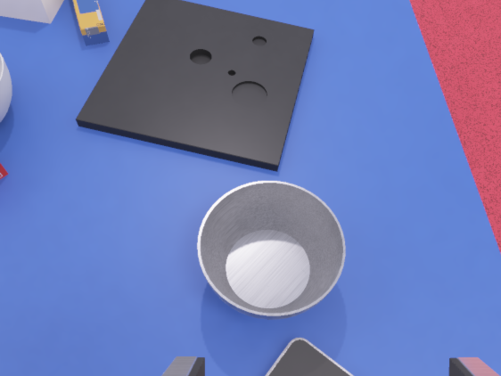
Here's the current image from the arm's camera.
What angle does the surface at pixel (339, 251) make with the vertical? 10 deg
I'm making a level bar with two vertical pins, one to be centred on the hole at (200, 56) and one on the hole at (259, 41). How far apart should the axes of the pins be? 2.8 inches
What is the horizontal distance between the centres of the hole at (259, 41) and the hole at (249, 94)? 3.3 inches
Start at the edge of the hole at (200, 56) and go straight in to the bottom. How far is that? 0.3 inches
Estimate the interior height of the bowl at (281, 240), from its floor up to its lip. 1.9 inches
